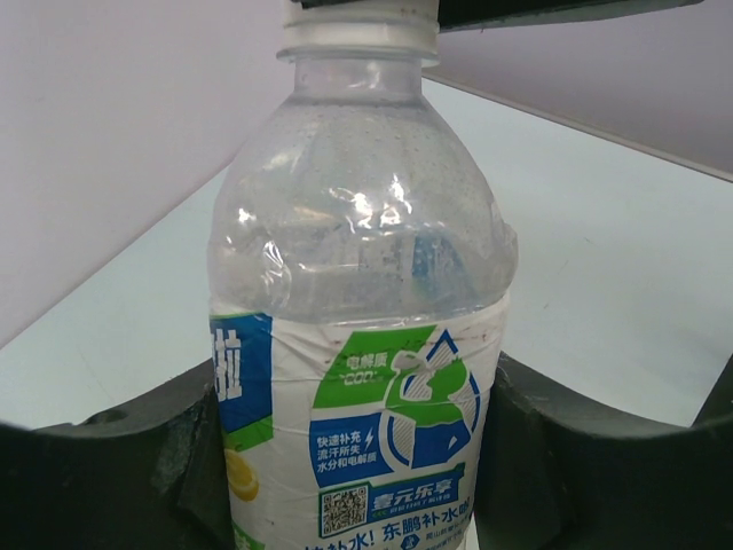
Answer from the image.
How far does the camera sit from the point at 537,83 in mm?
~701 millimeters
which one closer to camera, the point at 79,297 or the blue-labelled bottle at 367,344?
The blue-labelled bottle at 367,344
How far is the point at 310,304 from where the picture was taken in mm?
~80 millimeters
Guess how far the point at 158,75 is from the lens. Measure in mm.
~599 millimeters
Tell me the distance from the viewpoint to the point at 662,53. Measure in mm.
~550 millimeters
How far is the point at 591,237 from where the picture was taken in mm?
~530 millimeters
